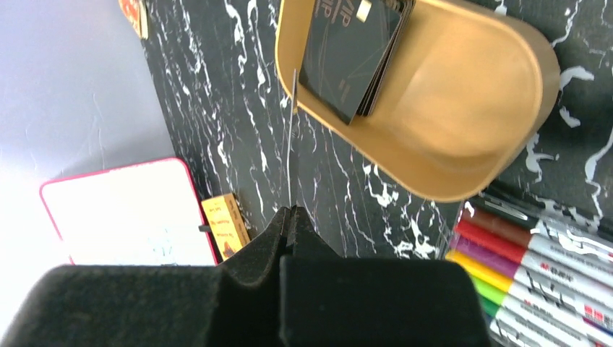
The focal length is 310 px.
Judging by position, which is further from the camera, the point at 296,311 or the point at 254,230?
the point at 254,230

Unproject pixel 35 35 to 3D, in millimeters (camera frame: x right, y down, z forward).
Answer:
(-506, -262, 578)

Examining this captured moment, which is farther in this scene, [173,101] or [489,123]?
[173,101]

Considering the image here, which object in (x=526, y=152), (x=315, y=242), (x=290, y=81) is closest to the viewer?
(x=315, y=242)

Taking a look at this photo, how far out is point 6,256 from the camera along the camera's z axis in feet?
1.876

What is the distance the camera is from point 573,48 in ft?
0.501

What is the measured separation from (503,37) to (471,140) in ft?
0.203

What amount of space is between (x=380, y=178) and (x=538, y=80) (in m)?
0.150

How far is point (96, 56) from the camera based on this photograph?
63.9cm

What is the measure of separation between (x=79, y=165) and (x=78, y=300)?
750 mm

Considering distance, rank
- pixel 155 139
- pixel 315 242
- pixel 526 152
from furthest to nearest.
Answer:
pixel 155 139 > pixel 526 152 > pixel 315 242

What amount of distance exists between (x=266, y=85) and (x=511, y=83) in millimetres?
249

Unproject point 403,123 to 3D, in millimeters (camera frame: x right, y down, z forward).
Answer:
(72, -40, 236)

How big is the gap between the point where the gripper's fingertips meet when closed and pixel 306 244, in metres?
0.056

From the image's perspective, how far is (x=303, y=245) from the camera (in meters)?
0.093

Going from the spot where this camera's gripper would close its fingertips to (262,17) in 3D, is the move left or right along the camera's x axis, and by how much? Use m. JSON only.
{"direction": "left", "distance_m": 0.039}

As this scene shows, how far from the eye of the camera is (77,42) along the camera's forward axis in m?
0.618

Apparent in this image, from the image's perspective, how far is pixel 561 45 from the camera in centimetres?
15.5

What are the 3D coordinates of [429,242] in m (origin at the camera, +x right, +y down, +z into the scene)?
(0.099, 0.053, 0.253)

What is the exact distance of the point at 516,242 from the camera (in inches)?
7.34

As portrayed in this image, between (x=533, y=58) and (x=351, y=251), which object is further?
(x=351, y=251)

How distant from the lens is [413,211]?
25.7 centimetres

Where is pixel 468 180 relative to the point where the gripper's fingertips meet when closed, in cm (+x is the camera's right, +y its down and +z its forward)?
(10.4, -1.5, 3.6)

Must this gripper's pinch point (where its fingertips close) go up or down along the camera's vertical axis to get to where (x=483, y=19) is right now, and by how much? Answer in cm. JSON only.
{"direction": "up", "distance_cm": 8.8}

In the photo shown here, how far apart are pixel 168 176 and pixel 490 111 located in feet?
1.798

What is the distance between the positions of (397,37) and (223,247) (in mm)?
495

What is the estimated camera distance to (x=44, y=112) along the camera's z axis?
0.593 meters
